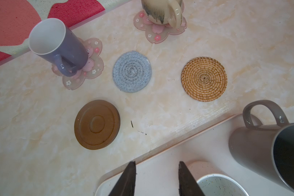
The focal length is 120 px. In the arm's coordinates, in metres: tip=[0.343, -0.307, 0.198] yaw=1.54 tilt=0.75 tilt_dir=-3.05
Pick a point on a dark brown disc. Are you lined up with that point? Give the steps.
Dark brown disc: pixel (97, 124)
Spot straight below the gripper: (163, 145)
Error right in the picture ≈ -0.158 m
Error up in the picture ≈ 0.045 m
Picture right, in the arm's axes = (cos(yaw), sin(yaw)) = (cos(1.54), sin(1.54)) = (0.031, 1.000)
Picture up, in the arm's axes = (-sin(yaw), cos(yaw)) = (-1.000, 0.031)
Move = error right · picture right + error up · picture up = -0.158 · (0.031, 1.000) + 0.045 · (-1.000, 0.031) = (-0.050, -0.157) m
Goal = tip + move = (0.343, -0.307) + (-0.050, -0.157) = (0.293, -0.464) m
Length of the move = √((-0.050)² + (-0.157)²) = 0.165 m
Lined up (within 0.02 m)? 0.165 ≥ 0.02, so no
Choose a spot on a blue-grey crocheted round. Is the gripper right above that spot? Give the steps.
Blue-grey crocheted round: pixel (132, 71)
Spot straight below the gripper: (163, 145)
Error right in the picture ≈ -0.077 m
Error up in the picture ≈ 0.171 m
Picture right, in the arm's axes = (cos(yaw), sin(yaw)) = (cos(1.54), sin(1.54)) = (0.031, 1.000)
Picture up, in the arm's axes = (-sin(yaw), cos(yaw)) = (-1.000, 0.031)
Move = error right · picture right + error up · picture up = -0.077 · (0.031, 1.000) + 0.171 · (-1.000, 0.031) = (-0.173, -0.072) m
Goal = tip + move = (0.343, -0.307) + (-0.173, -0.072) = (0.170, -0.379) m
Length of the move = √((-0.173)² + (-0.072)²) = 0.187 m
Lined up (within 0.02 m)? 0.187 ≥ 0.02, so no
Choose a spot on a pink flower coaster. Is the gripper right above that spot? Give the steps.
Pink flower coaster: pixel (95, 68)
Spot straight below the gripper: (163, 145)
Error right in the picture ≈ -0.183 m
Error up in the picture ≈ 0.186 m
Picture right, in the arm's axes = (cos(yaw), sin(yaw)) = (cos(1.54), sin(1.54)) = (0.031, 1.000)
Picture up, in the arm's axes = (-sin(yaw), cos(yaw)) = (-1.000, 0.031)
Move = error right · picture right + error up · picture up = -0.183 · (0.031, 1.000) + 0.186 · (-1.000, 0.031) = (-0.192, -0.177) m
Goal = tip + move = (0.343, -0.307) + (-0.192, -0.177) = (0.151, -0.484) m
Length of the move = √((-0.192)² + (-0.177)²) = 0.261 m
Lined up (within 0.02 m)? 0.261 ≥ 0.02, so no
